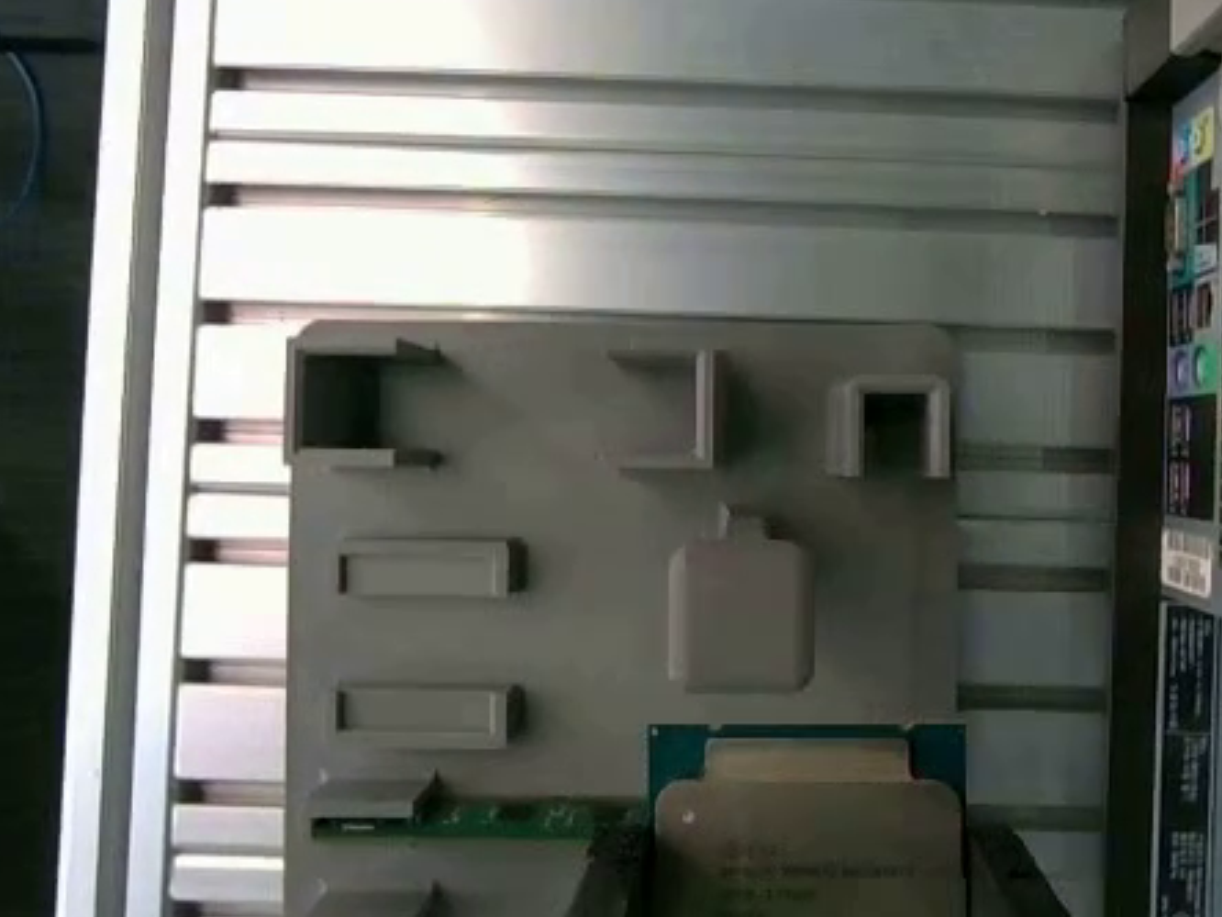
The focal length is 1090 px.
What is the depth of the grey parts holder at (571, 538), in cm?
35.5
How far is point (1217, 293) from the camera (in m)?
0.312
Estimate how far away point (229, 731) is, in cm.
35.8
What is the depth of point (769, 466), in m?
0.358
